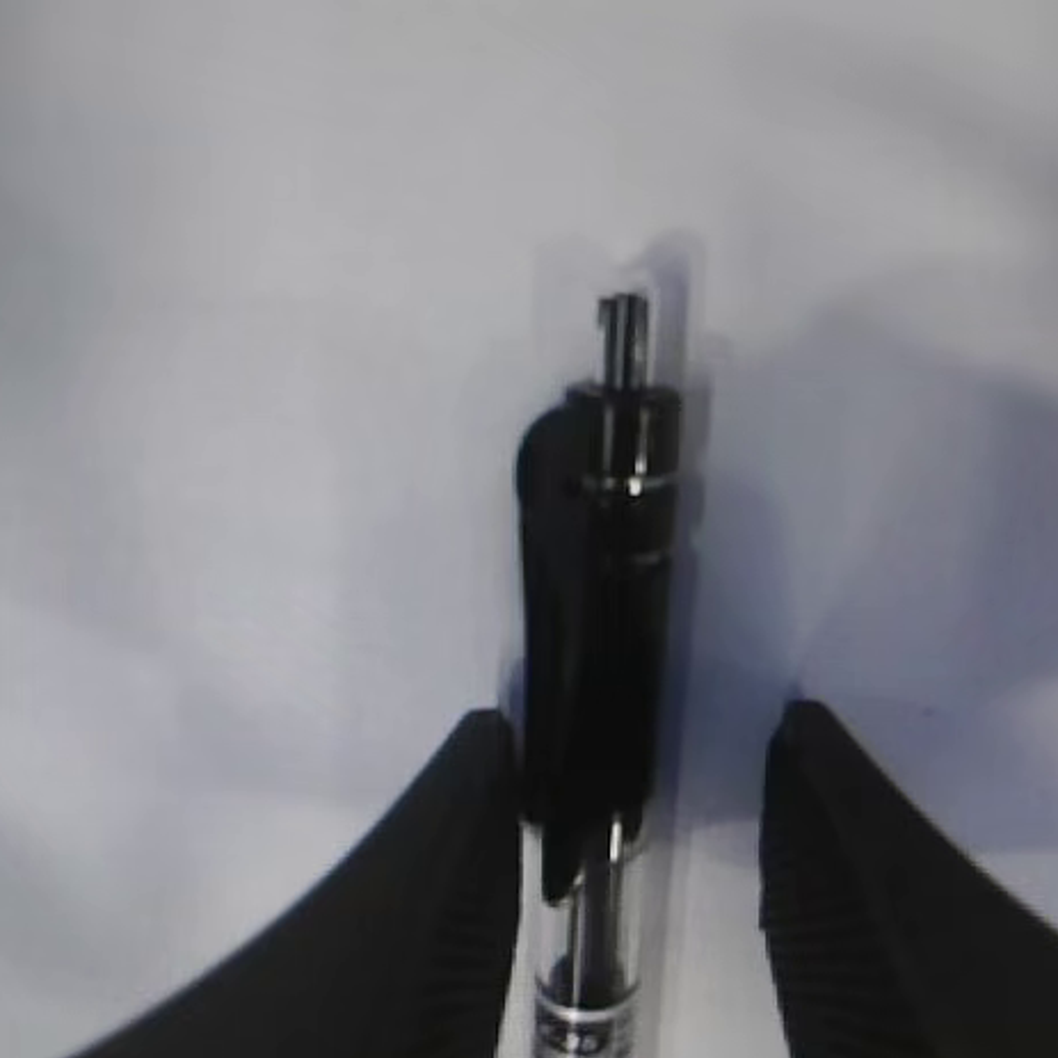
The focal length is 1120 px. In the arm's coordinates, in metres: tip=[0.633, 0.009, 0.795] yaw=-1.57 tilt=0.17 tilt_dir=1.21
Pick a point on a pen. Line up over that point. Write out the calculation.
Pen: at (599, 458)
Where the gripper would land: (635, 740)
Offset right in the image ≈ -0.003 m
Offset up in the image ≈ 0.034 m
Image right, in the arm's axes = (cos(yaw), sin(yaw)) = (cos(-1.57), sin(-1.57)) = (0.001, -1.000)
Image up, in the arm's axes = (-sin(yaw), cos(yaw)) = (1.000, 0.001)
Move = offset right × image right + offset up × image up = -0.003 × (0.001, -1.000) + 0.034 × (1.000, 0.001) = (0.034, 0.003) m
New position = tip + move = (0.633, 0.009) + (0.034, 0.003) = (0.667, 0.012) m
Length of the move = √(0.034² + 0.003²) = 0.034 m
Lined up before the move (within 0.02 m)? 0.034 ≥ 0.02, so no
